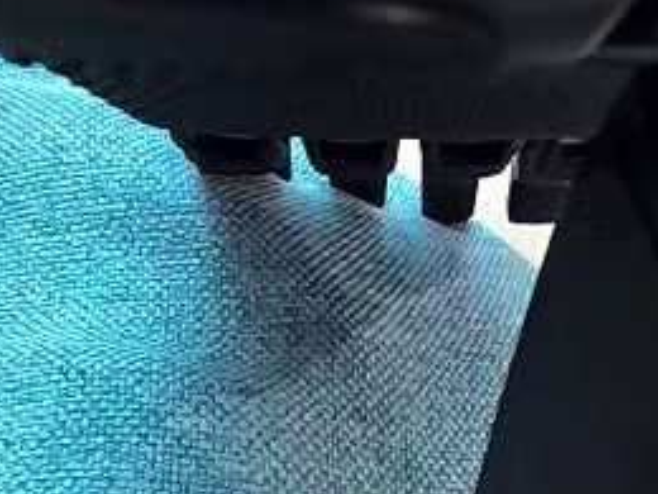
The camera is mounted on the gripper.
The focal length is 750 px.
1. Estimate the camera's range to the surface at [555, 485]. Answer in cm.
6.0cm.
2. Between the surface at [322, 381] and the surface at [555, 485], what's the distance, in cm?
6.0cm.
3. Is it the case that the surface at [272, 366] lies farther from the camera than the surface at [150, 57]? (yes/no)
Yes.
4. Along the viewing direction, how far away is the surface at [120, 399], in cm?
10.8cm.
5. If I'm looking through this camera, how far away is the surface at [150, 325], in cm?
11.7cm.
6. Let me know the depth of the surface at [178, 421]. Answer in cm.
10.7cm.
